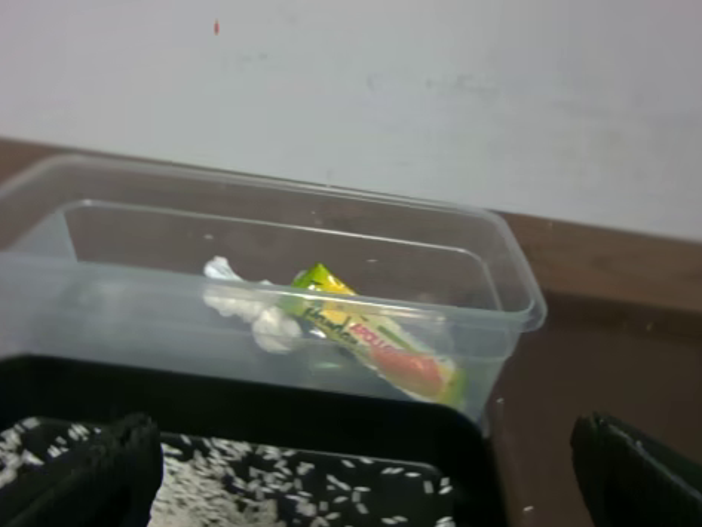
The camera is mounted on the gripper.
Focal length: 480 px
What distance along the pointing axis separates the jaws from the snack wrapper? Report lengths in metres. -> 0.137
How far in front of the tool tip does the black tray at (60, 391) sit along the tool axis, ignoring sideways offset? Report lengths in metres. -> 0.139
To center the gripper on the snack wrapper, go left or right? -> right
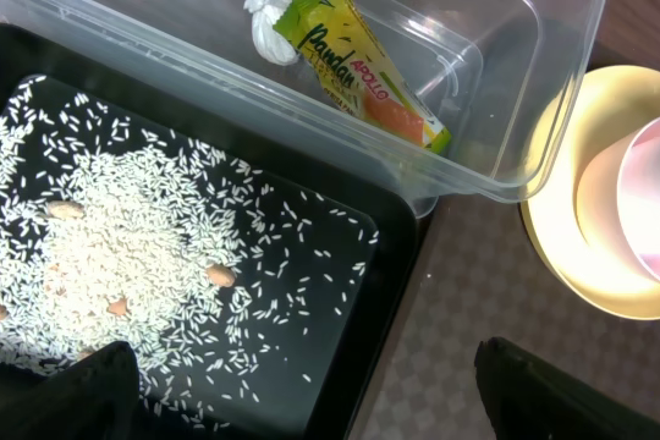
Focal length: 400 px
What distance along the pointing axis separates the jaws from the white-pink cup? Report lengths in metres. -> 0.186
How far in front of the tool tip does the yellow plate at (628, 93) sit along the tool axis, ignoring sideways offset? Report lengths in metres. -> 0.250
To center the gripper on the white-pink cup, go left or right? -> right
